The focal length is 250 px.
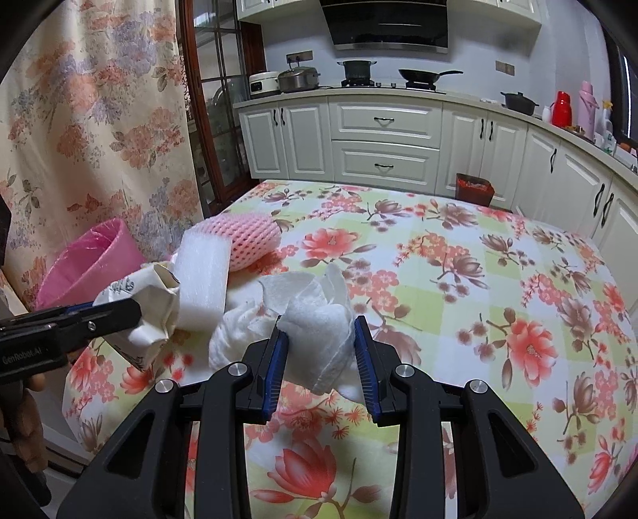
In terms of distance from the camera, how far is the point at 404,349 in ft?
0.677

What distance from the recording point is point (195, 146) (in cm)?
160.3

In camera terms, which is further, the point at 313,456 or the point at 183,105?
the point at 183,105

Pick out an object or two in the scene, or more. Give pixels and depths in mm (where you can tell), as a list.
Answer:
- small red-filled box (475,188): 1183 mm
- floral tablecloth (479,280): 257 mm
- pink foam fruit net (247,240)
- floral curtain (92,120)
- crumpled white tissue (319,323): 100 mm

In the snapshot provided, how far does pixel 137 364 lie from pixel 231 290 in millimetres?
165

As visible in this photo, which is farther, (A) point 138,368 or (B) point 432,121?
(B) point 432,121

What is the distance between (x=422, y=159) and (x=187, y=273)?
1584mm

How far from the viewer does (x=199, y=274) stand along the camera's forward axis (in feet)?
0.651

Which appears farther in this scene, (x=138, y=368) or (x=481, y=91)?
(x=481, y=91)

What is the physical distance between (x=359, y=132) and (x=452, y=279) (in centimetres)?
147.5

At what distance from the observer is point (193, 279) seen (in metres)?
0.192

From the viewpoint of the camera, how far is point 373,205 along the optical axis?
1.346 ft

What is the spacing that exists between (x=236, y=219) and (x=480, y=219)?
38.7 centimetres

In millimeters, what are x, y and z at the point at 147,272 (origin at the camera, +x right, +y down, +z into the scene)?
(-112, 6, 131)

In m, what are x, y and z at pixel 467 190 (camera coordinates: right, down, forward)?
(0.859, -0.428, 1.210)

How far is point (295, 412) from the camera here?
17.3 cm

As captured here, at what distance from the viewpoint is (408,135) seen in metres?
1.331

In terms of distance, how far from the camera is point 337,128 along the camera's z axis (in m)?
1.479
